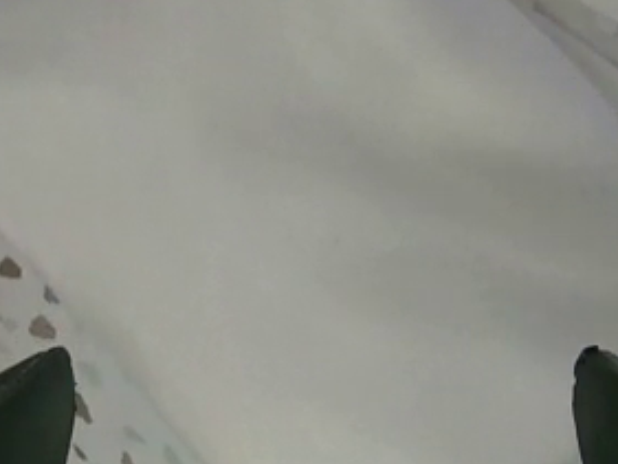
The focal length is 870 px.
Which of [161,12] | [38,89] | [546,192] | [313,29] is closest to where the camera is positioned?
[546,192]

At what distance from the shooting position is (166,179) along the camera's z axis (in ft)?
0.999

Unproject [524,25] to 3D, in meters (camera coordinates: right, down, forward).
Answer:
(0.052, -0.050, 0.211)

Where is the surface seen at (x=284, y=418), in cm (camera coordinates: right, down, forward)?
(-0.9, 6.7, 30.8)

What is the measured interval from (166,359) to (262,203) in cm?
9.2

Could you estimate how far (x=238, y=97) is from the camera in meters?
0.269

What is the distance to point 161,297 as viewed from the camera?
1.071 feet

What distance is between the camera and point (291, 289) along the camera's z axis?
0.284 m

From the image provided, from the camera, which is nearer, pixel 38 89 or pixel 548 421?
pixel 548 421

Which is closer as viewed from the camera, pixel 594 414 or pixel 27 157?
pixel 594 414

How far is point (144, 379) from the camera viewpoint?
0.350 m

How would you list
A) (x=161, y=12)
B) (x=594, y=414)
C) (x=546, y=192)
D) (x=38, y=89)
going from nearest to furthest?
(x=594, y=414)
(x=546, y=192)
(x=161, y=12)
(x=38, y=89)

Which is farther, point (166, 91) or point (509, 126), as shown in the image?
point (166, 91)

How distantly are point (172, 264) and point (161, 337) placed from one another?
3.3cm

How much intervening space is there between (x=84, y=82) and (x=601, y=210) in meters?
0.193

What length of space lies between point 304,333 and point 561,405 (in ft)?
0.293

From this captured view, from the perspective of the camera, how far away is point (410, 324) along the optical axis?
26.1cm

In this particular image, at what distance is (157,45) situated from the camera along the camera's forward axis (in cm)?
28.7

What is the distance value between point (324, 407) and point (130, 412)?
117 millimetres

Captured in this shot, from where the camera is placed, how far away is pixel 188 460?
1.191 ft

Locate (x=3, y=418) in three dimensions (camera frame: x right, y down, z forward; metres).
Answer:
(-0.041, 0.025, 0.117)

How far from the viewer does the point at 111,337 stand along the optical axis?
353 mm

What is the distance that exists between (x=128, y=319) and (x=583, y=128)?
0.204 m
